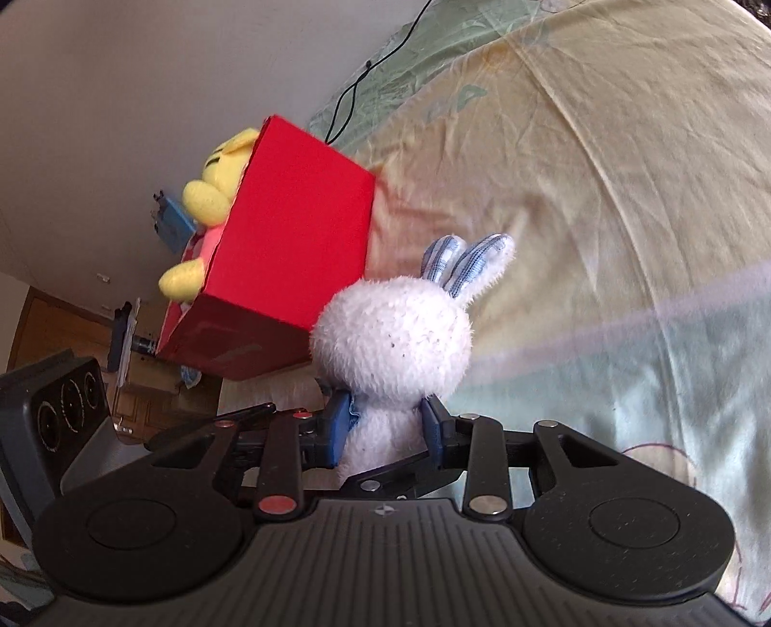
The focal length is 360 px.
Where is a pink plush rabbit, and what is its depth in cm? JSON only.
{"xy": [394, 342], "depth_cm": 13.0}
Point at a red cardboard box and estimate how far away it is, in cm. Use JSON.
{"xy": [293, 242], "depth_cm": 27.6}
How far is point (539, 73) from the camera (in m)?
0.219
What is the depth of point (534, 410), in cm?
15.8
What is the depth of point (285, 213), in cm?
27.6
